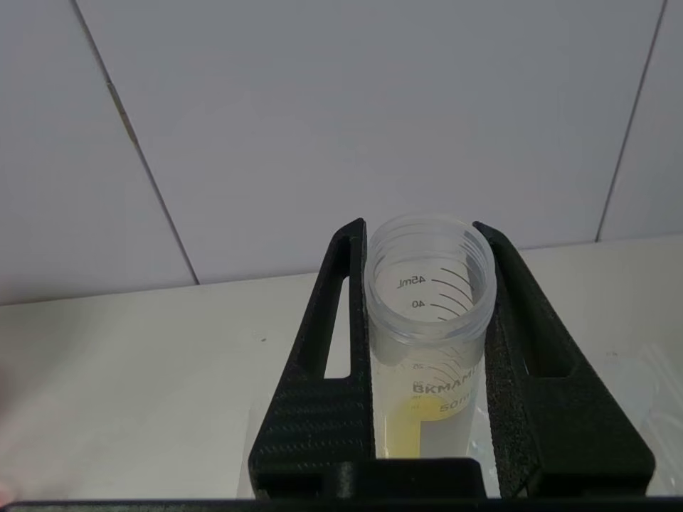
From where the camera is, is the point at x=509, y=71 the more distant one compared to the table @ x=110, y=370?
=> No
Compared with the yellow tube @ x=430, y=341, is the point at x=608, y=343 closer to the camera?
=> No
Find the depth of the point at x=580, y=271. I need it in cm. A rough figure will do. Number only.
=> 41
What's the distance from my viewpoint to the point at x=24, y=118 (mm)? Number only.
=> 363
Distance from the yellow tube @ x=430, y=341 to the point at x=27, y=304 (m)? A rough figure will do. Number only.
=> 0.50
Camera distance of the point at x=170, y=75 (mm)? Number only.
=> 344
